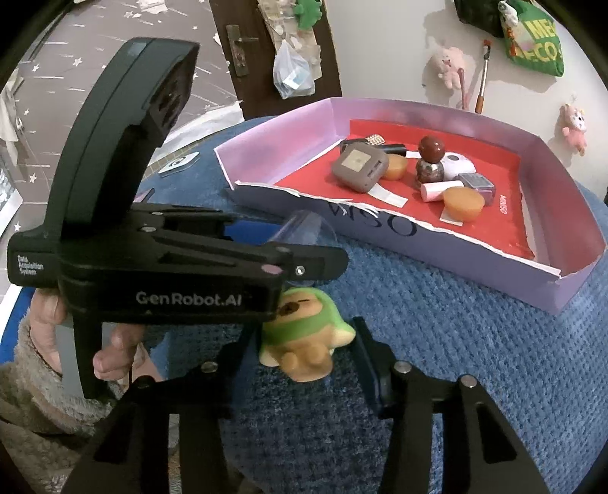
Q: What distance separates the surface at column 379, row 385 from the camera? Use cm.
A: From the viewpoint of this photo, the surface at column 379, row 385 is 7.0 cm away.
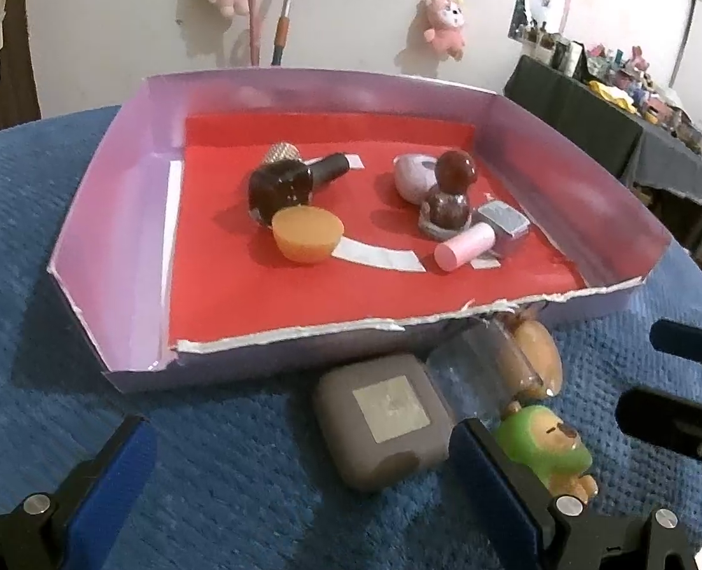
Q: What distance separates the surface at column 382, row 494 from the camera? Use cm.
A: From the viewpoint of this photo, the surface at column 382, row 494 is 12.8 cm away.
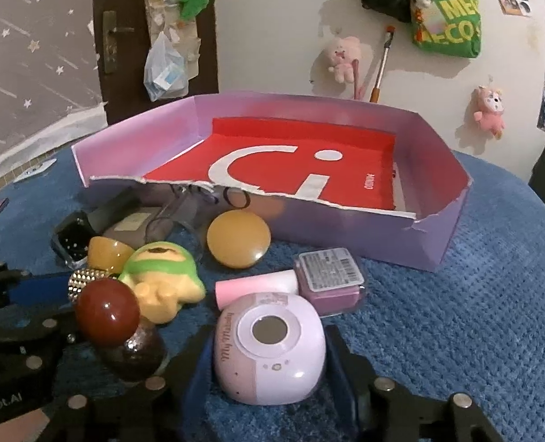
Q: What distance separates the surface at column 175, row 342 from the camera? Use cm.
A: From the viewpoint of this photo, the surface at column 175, row 342 is 12.0 cm away.
